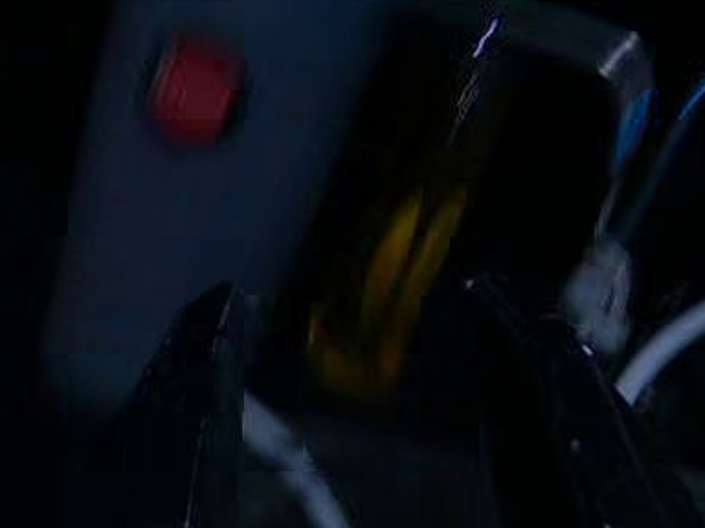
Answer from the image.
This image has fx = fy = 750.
Depth estimate for point 234,330, please.
1) 0.171 metres 2) 0.095 metres
Answer:
2
How far away from the viewer does point 285,85 sit?
1) 0.177 metres 2) 0.290 metres
Answer:
2
Give me the range from the camera to point 186,8.
1) 0.277 metres 2) 0.468 metres 3) 0.163 metres
Answer:
1
If I'm looking through this camera, how far away is point 311,312?
1) 1.022 metres 2) 4.336 metres 3) 2.105 metres 4) 0.496 metres
Answer:
4
In this picture, how far from the camera is point 98,219?
1) 0.149 metres 2) 0.319 metres
Answer:
2
which one closer to camera, point 43,349 or point 212,466?
1) point 43,349 2) point 212,466
Answer:
2
